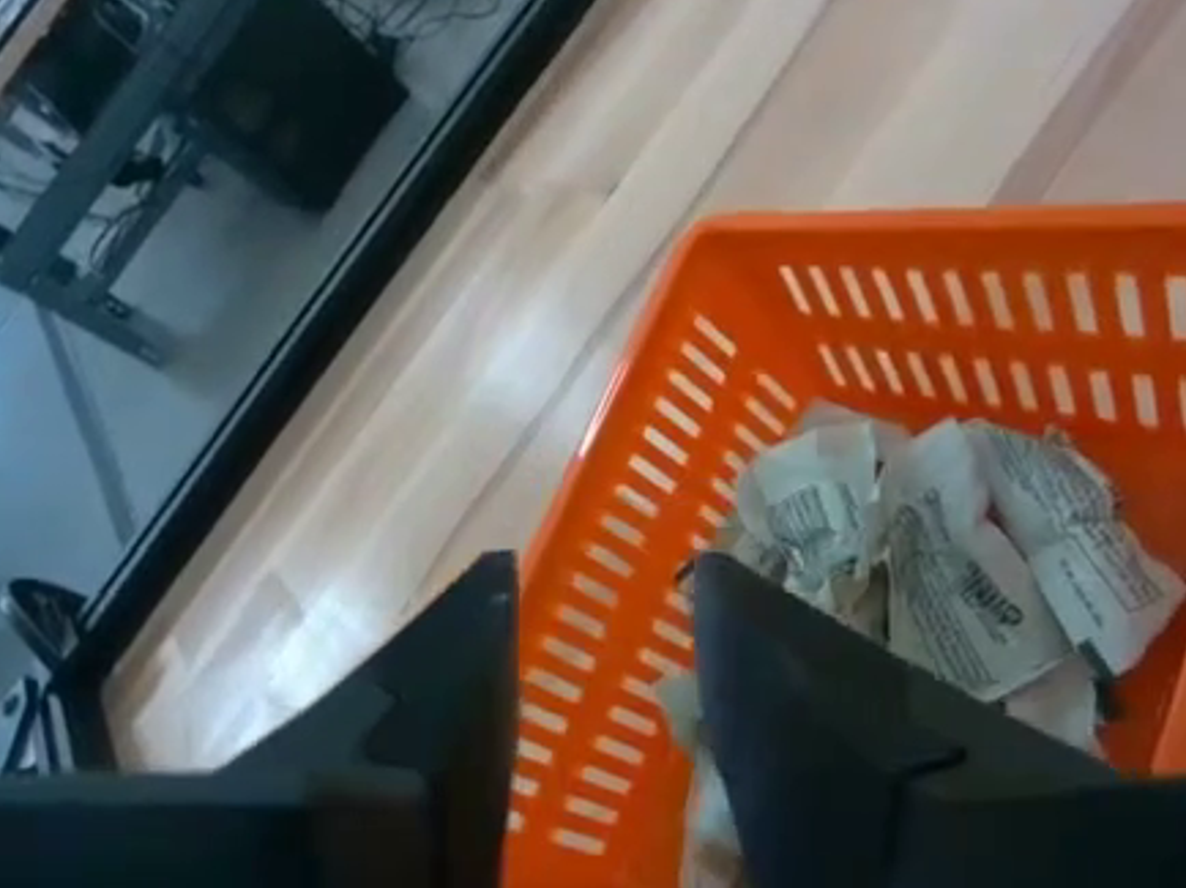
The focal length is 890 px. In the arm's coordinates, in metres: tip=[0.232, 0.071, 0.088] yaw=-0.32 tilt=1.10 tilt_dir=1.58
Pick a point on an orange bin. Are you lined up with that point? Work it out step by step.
Orange bin: at (657, 515)
Going straight down, the gripper lands at: (850, 785)
Error right in the picture ~ -0.021 m
Error up in the picture ~ 0.053 m
Picture right, in the arm's axes = (cos(yaw), sin(yaw)) = (cos(-0.32), sin(-0.32)) = (0.949, -0.315)
Picture up, in the arm's axes = (-sin(yaw), cos(yaw)) = (0.315, 0.949)
Move = error right * picture right + error up * picture up = -0.021 * (0.949, -0.315) + 0.053 * (0.315, 0.949) = (-0.003, 0.057) m
Target = tip + move = (0.232, 0.071) + (-0.003, 0.057) = (0.229, 0.128) m
Length of the move = sqrt((-0.003)**2 + 0.057**2) = 0.057 m
Lined up (within 0.02 m)? 0.057 >= 0.02, so no
